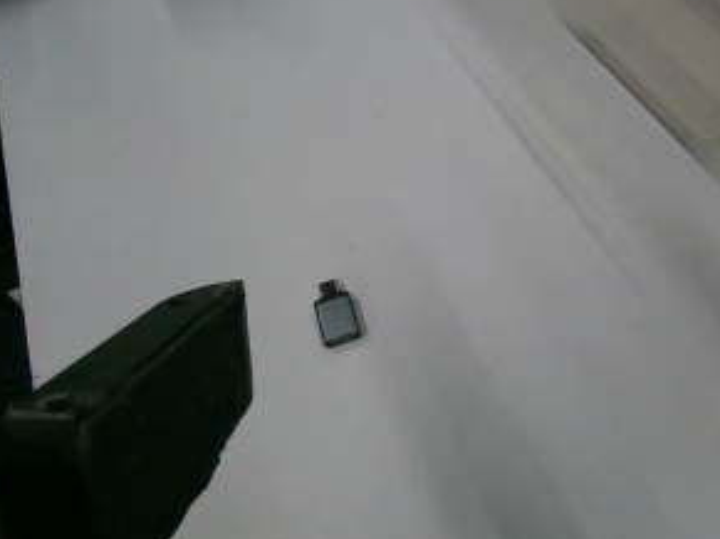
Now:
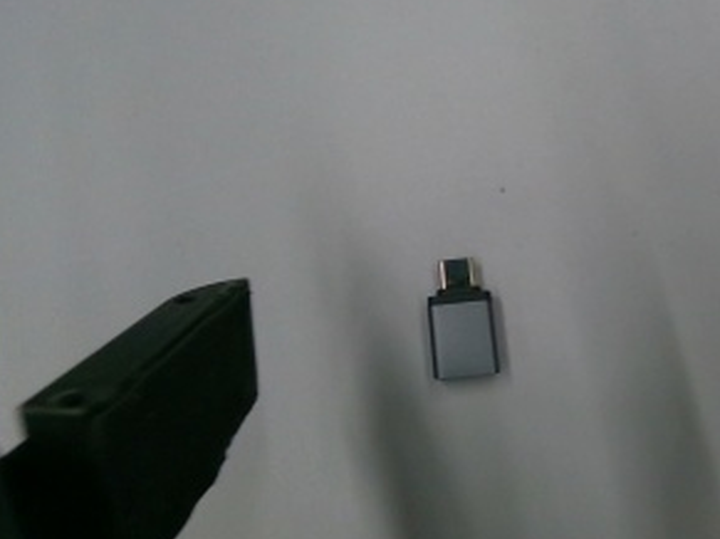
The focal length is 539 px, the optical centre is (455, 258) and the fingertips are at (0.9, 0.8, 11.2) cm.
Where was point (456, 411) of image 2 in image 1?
[339, 367]
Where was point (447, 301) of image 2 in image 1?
[325, 300]
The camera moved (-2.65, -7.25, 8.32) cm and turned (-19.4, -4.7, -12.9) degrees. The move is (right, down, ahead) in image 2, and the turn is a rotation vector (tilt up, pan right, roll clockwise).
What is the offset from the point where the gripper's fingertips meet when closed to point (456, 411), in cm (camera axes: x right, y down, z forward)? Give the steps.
In image 1: (339, 367)
Lens distortion: small
Corrected for the turn = (339, 367) rotated by (19.4, 4.7, 12.9) degrees = (384, 160)
Disparity in y = 160 − 411 = -251 px
Pixels from centre = 160 − 258 = -98 px
Depth = (focal length × move down − pixels from centre × move ahead) ÷ disparity = (539 × (-7.25) − (-98) × 8.32) ÷ (-251) = (-3907.75 − (-815.36)) ÷ (-251) = -3092.39 ÷ (-251) = 12.3 cm
Right of the camera = (x − centre x) × depth ÷ focal length = (456 − 455) × 12.3 ÷ 539 = 0.0 cm
Down from the camera = (y − centre y) × depth ÷ focal length = (411 − 258) × 12.3 ÷ 539 = 3.5 cm
Offset = (right, down, depth) − fingertips = (0.0, 3.5, 12.3) − (0.9, 0.8, 11.2) = (-0.9, 2.7, 1.1) cm
Between the fingers? no
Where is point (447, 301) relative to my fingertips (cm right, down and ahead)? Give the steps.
In image 1: (325, 300)
Lens distortion: small
Corrected for the turn = (325, 300) rotated by (19.4, 4.7, 12.9) degrees = (382, 90)
Disparity in y = 90 − 301 = -211 px
Pixels from centre = 90 − 258 = -168 px
Depth = (focal length × move down − pixels from centre × move ahead) ÷ disparity = (539 × (-7.25) − (-168) × 8.32) ÷ (-211) = (-3907.75 − (-1397.76)) ÷ (-211) = -2509.99 ÷ (-211) = 11.9 cm
Right of the camera = (x − centre x) × depth ÷ focal length = (447 − 455) × 11.9 ÷ 539 = -0.2 cm
Down from the camera = (y − centre y) × depth ÷ focal length = (301 − 258) × 11.9 ÷ 539 = 0.9 cm
Offset = (right, down, depth) − fingertips = (-0.2, 0.9, 11.9) − (0.9, 0.8, 11.2) = (-1.1, 0.1, 0.7) cm
Between the fingers? maybe
